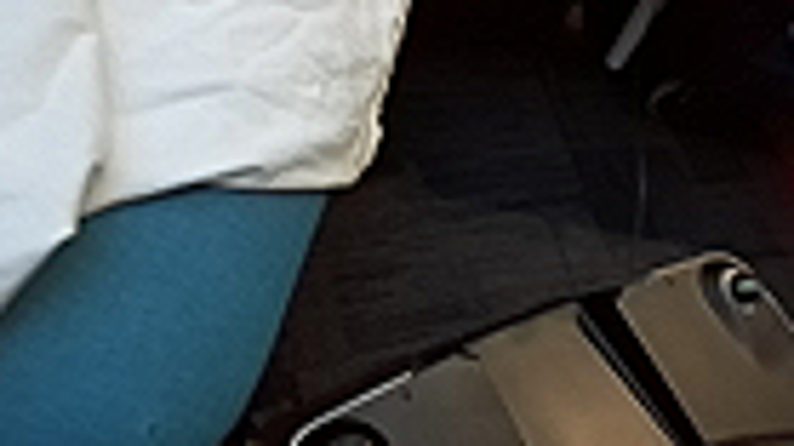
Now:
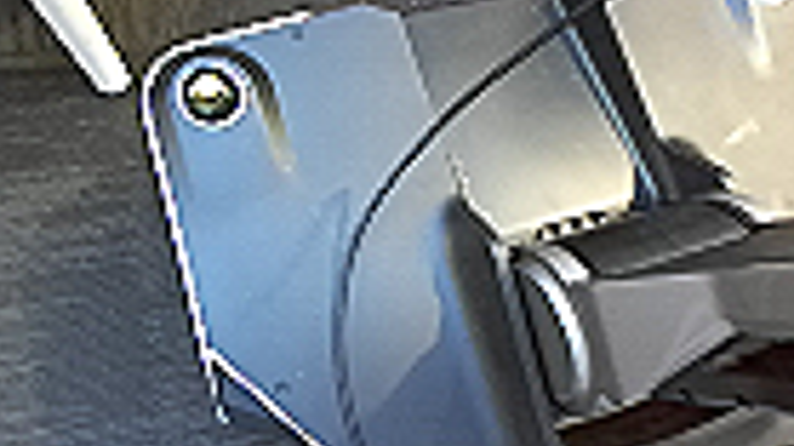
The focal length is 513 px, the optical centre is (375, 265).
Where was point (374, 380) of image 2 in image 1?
out of view
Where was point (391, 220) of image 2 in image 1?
out of view
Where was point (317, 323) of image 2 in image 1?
out of view
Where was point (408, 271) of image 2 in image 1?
out of view
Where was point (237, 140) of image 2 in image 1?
out of view
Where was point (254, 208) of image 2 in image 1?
out of view
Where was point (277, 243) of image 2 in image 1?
out of view
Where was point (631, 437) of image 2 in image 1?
out of view
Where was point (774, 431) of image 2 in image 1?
out of view
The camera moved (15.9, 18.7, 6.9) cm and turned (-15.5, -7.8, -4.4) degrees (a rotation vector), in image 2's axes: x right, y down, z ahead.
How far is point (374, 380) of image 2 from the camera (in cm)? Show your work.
In image 1: out of view, so can't triangulate
Depth: about 39.1 cm
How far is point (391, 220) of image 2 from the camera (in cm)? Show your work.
In image 1: out of view, so can't triangulate
Depth: about 40.9 cm
